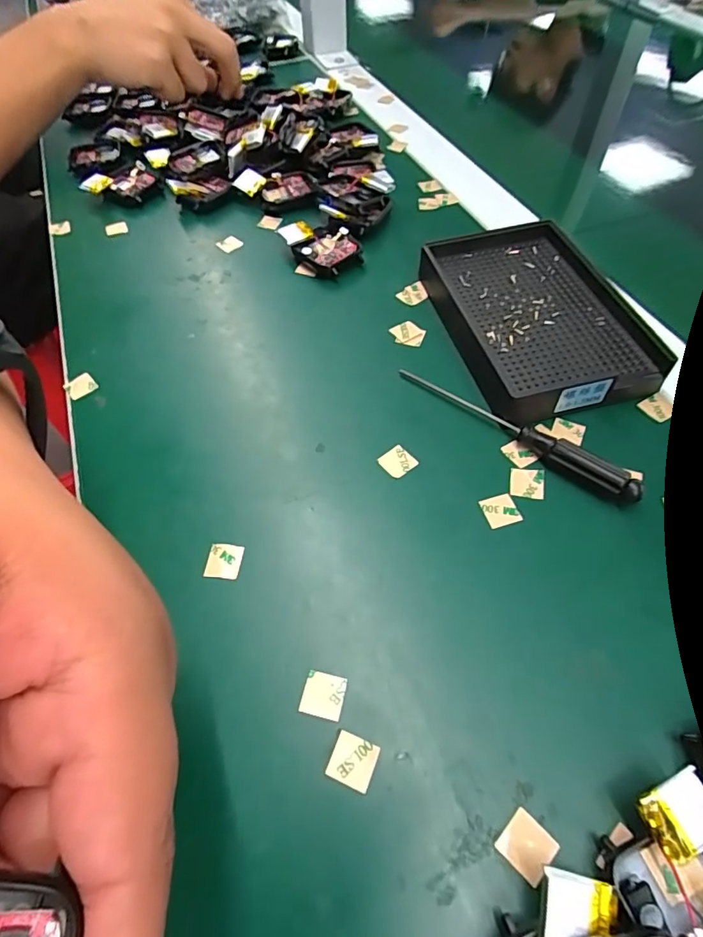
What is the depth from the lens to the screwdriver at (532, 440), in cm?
25.0
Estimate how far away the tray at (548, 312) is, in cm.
29.1
